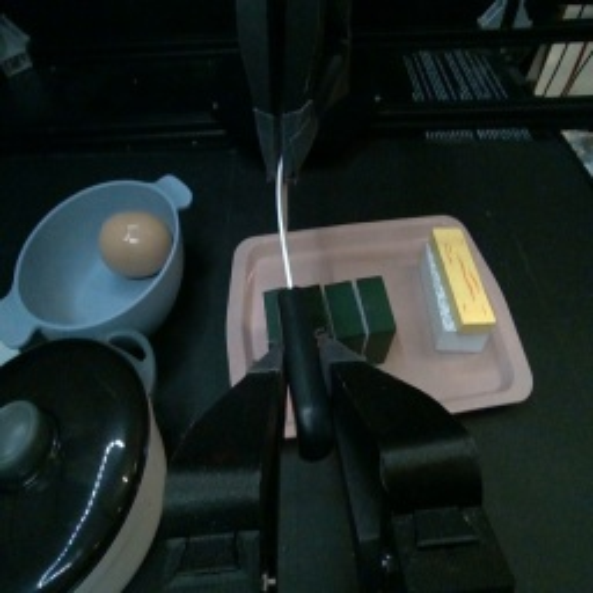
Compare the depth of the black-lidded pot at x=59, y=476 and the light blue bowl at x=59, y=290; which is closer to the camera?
The black-lidded pot.
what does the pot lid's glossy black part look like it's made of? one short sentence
It looks like dark glass or shiny plastic.
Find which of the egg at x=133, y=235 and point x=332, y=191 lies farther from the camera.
Point x=332, y=191 is the farther one.
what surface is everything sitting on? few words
Dark, matte tabletop
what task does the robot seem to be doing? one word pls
Cutting
